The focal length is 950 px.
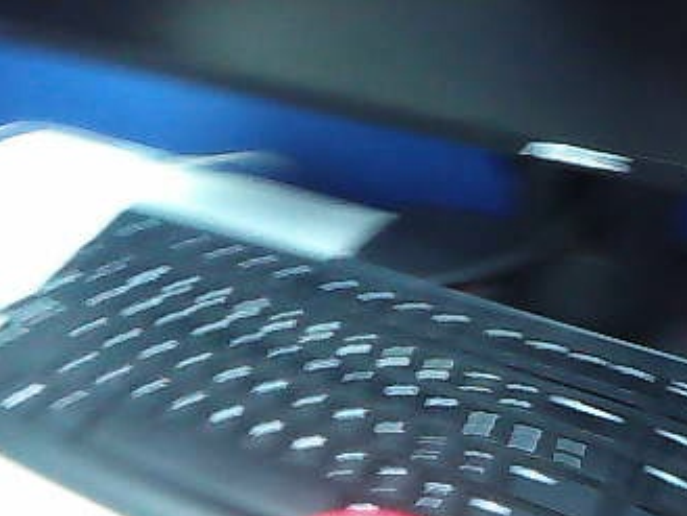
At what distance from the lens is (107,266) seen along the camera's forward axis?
1.566 ft

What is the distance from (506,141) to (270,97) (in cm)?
10.3

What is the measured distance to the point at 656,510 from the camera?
0.351m

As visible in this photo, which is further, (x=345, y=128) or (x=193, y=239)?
(x=345, y=128)

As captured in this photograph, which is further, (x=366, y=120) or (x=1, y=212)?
(x=1, y=212)

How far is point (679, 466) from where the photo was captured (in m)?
0.363

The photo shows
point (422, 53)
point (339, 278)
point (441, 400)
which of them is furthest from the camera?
point (339, 278)

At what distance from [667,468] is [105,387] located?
0.770 feet

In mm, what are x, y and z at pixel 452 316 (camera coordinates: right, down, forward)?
(49, 27, 431)

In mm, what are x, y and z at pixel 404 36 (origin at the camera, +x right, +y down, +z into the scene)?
(22, -82, 349)

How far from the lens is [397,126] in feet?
1.237

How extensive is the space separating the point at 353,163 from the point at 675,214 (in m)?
0.220

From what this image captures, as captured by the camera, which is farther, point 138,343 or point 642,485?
point 138,343

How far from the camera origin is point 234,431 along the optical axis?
1.299 ft

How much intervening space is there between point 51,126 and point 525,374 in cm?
40.6

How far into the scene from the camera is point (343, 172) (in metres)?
0.575

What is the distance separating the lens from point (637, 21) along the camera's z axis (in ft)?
1.000

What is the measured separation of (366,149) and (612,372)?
0.719ft

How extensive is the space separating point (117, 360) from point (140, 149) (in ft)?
0.778

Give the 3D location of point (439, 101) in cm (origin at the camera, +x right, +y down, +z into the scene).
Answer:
(3.7, -6.0, 35.9)

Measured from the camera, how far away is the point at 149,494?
385mm

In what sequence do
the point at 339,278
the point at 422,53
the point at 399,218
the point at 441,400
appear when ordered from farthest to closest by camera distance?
the point at 399,218
the point at 339,278
the point at 441,400
the point at 422,53

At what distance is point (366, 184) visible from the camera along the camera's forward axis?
0.572m
